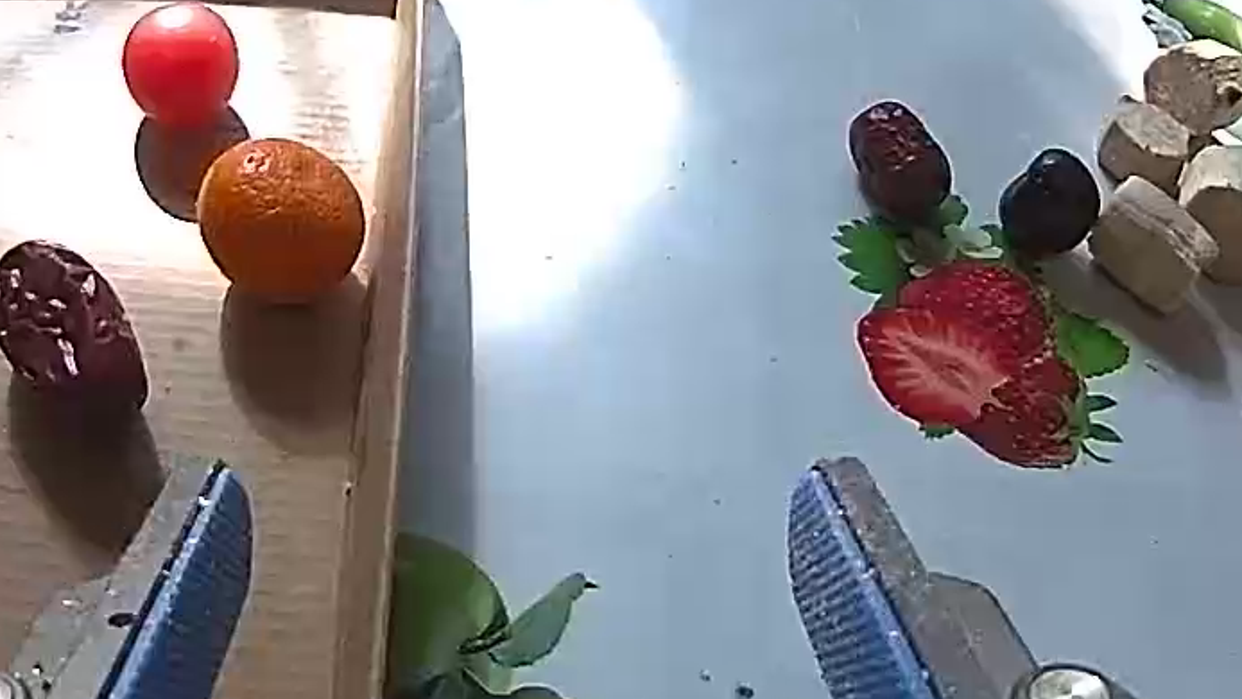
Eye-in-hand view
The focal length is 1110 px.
- Determine if the small orange seen at (282, 221) sits right or left of the dark round fruit seen at (63, 336) in the picture.
- Right
- Is the small orange seen at (282, 221) narrow enough to grasp if the fingers open to 0.06m? Return a boolean.
- True
- Picture-wise, does getting the dark round fruit seen at (63, 336) to the cherry tomato seen at (183, 52) require moving it down or up?
- Up
- In which horizontal direction must the cherry tomato seen at (183, 52) be translated to be centred in the frame?
- Right
- If the robot picked up the cherry tomato seen at (183, 52), which way would it have to carry it in the image to reach the small orange seen at (282, 221), down or up?
- Down
